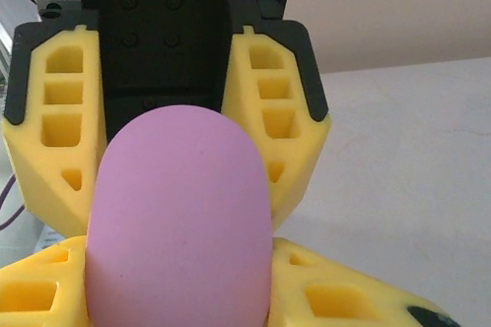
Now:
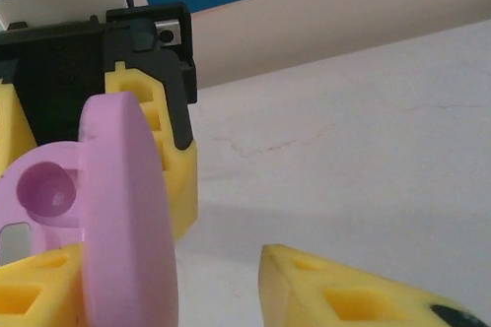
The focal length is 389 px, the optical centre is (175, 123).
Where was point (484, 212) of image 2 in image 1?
out of view
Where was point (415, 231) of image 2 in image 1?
[438, 256]
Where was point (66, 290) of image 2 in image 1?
on the gripper
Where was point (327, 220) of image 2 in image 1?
[346, 231]
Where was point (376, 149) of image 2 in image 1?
[404, 167]
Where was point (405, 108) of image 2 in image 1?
[440, 130]
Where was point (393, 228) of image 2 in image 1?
[415, 250]
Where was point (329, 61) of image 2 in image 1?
[365, 72]
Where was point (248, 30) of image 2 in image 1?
hidden
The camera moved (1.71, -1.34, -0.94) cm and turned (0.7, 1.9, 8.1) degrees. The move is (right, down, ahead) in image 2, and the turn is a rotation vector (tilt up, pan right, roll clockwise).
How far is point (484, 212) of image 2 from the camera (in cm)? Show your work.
Same point in image 1: out of view, so can't triangulate
Depth: about 41.3 cm
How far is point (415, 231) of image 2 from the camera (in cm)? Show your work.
Same point in image 1: (438, 256)
Lens distortion: small
With the camera's turn undone = (438, 256) rotated by (-0.7, -1.9, -8.1) degrees = (437, 221)
Disparity in x = 437 - 415 = 22 px
Pixels from centre = 437 - 175 = 262 px
Depth = (focal length * move right - pixels from centre * move ahead) / disparity = (389 * 1.71 - 262 * (-0.94)) / 22 = (665.19 - (-246.28)) / 22 = 911.47 / 22 = 41.4 cm
